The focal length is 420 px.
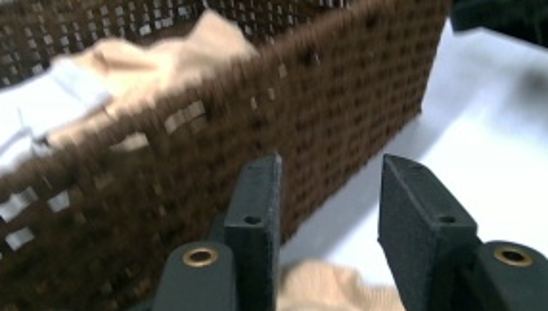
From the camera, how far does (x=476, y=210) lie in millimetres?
257

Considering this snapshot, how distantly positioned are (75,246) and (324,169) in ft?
0.467

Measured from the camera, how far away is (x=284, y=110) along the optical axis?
0.176 m

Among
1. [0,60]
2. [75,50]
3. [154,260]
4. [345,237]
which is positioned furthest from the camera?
[75,50]

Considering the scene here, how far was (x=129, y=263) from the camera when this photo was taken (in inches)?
5.71

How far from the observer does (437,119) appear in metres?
0.329

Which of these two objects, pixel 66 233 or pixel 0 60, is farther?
pixel 0 60

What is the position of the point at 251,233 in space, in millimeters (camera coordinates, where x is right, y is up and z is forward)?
(-4, -14, 74)

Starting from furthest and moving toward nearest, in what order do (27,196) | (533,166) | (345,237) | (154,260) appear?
(533,166)
(345,237)
(154,260)
(27,196)

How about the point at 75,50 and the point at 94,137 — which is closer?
the point at 94,137

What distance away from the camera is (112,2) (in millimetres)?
362

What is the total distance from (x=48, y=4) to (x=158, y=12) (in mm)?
100

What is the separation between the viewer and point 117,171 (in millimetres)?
124

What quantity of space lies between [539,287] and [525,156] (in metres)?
0.283

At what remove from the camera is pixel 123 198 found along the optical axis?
0.130 metres

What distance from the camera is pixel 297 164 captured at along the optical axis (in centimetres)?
20.6

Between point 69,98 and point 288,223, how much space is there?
188mm

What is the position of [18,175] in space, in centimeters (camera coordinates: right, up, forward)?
(-6.2, -0.5, 10.2)

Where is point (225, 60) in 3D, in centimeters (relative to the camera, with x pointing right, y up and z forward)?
(-3.7, 7.2, 32.0)

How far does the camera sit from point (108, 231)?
0.430ft

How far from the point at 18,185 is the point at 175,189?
5.2 centimetres

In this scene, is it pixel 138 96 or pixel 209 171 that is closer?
pixel 209 171

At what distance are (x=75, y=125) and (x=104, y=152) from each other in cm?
18.9
